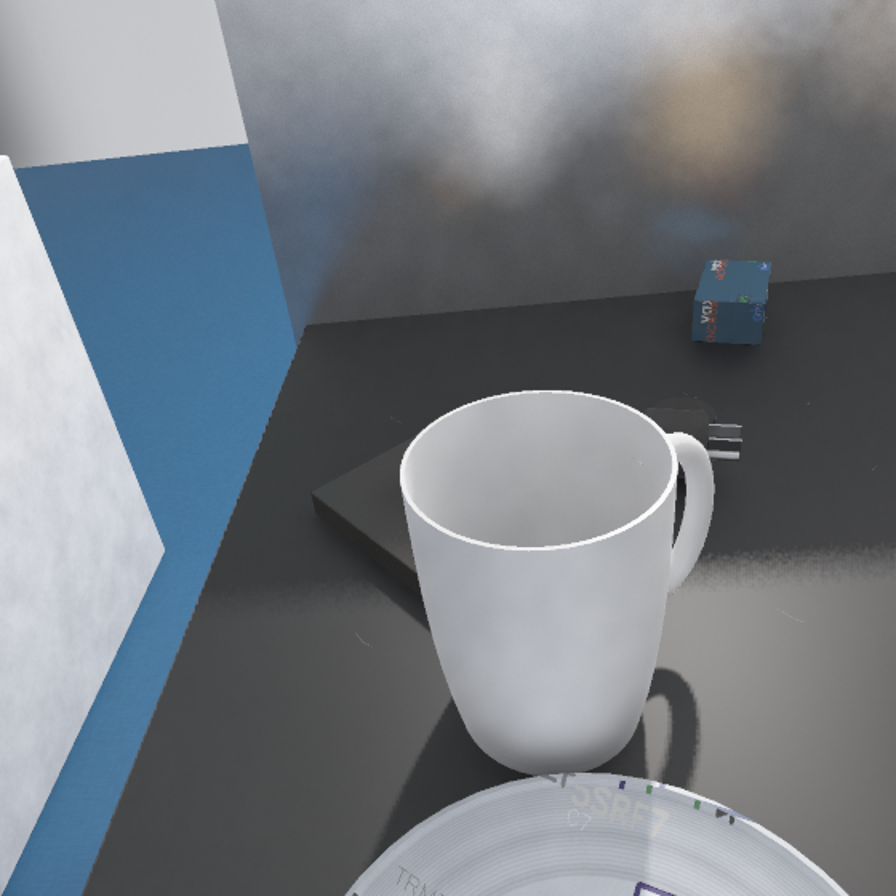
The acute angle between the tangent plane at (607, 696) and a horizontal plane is 85°.
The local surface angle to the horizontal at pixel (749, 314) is 90°.
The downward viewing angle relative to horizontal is 34°.
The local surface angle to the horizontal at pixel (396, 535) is 0°.
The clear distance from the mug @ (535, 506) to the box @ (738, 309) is 24.6cm.
